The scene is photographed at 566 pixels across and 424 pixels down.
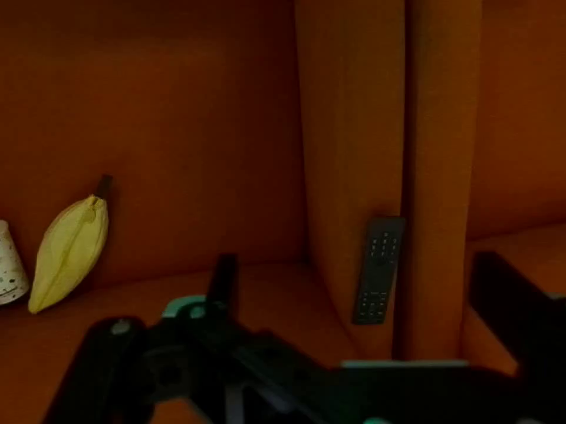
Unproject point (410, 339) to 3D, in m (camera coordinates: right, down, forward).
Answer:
(0.198, 0.199, 0.676)

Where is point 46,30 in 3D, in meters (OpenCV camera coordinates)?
(-0.323, -0.249, 0.588)

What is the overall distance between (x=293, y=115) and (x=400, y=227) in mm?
264

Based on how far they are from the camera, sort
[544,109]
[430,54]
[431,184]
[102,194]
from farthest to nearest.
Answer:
[544,109]
[102,194]
[431,184]
[430,54]

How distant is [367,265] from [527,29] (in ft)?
1.575

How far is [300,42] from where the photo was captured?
62.6cm

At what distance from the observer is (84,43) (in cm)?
60.1

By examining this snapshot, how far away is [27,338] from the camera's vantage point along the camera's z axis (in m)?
0.639

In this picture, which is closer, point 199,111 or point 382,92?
point 382,92

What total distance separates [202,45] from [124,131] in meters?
0.174

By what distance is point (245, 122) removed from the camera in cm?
68.2

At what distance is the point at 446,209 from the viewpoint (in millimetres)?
577

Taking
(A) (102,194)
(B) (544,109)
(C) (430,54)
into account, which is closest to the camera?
(C) (430,54)

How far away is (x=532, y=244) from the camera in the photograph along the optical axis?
0.798 m

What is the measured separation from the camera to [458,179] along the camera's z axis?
56.2cm

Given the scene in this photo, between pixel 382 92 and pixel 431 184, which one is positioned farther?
pixel 431 184

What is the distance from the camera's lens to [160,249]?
2.428 feet

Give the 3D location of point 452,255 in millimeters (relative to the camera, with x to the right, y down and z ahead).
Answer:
(236, 61, 608)

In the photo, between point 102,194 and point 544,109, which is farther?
point 544,109

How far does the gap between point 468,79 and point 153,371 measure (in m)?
0.510

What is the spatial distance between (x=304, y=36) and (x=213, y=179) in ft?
0.859

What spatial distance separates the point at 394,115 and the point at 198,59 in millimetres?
300

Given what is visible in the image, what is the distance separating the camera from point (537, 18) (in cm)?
70.2
